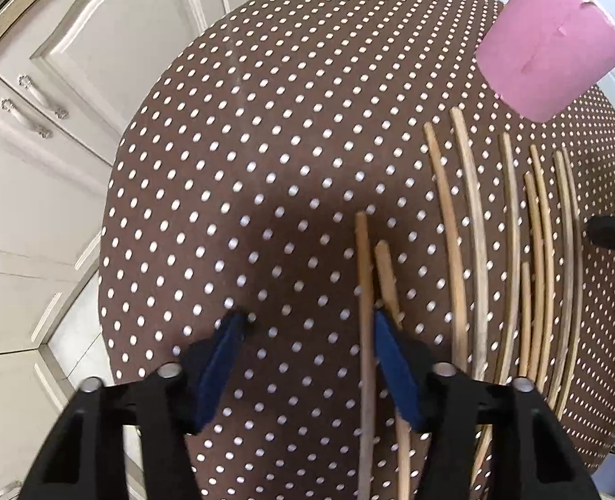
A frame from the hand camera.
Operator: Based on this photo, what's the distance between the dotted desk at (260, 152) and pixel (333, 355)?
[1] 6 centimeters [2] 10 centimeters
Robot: 2
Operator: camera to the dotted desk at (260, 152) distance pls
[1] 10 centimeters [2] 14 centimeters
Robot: 2
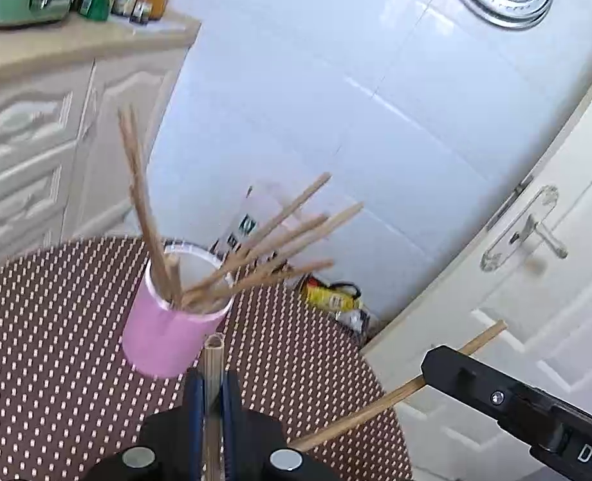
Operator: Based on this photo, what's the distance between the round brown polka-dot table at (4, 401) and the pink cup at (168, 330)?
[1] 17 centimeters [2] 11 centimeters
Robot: 1
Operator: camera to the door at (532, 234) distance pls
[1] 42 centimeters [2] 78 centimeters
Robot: 2
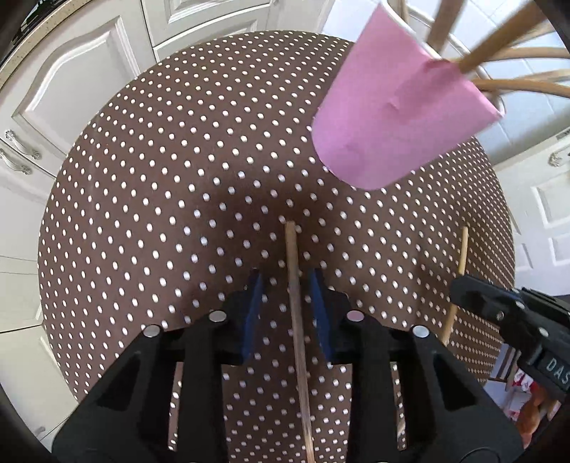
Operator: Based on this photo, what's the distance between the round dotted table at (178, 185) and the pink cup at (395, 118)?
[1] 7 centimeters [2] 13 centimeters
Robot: 2
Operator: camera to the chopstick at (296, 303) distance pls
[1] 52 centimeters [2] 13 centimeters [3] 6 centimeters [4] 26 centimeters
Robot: 2
